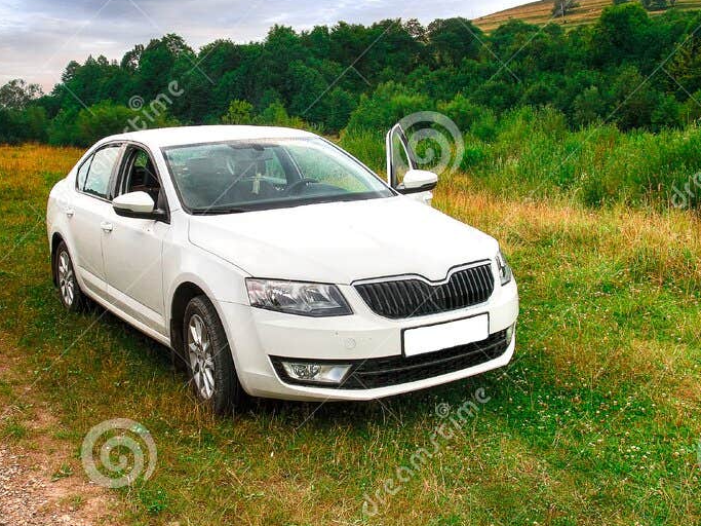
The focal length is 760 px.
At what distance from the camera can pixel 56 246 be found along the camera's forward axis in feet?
24.5

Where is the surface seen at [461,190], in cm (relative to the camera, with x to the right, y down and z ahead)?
(208, -136, 1520)

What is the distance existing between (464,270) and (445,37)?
44.4 m

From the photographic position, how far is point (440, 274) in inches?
179

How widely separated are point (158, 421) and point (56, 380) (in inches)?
52.1

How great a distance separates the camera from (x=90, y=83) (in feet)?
88.6

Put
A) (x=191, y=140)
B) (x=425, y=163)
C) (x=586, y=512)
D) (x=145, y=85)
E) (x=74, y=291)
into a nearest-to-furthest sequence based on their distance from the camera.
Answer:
(x=586, y=512) < (x=191, y=140) < (x=74, y=291) < (x=425, y=163) < (x=145, y=85)

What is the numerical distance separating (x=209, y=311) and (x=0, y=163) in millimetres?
18562

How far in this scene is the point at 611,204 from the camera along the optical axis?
13.8m

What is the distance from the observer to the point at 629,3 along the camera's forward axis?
42.2 meters

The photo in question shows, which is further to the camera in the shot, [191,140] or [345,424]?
[191,140]

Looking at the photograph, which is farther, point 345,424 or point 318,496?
point 345,424

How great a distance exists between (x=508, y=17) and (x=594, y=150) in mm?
53697

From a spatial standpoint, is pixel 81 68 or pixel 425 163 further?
pixel 81 68

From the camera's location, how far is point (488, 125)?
28.5 metres

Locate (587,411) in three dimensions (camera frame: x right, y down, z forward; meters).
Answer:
(1.49, 0.96, 4.99)

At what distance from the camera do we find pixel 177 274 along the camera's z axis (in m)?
4.98

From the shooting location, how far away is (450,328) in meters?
4.52

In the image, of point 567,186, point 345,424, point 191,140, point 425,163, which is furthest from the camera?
point 425,163

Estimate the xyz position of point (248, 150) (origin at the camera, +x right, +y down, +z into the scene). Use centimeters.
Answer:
(-81, -86, 594)

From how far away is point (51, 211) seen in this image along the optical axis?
749 centimetres

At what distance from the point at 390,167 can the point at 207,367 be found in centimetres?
252

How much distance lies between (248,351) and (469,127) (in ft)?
87.0
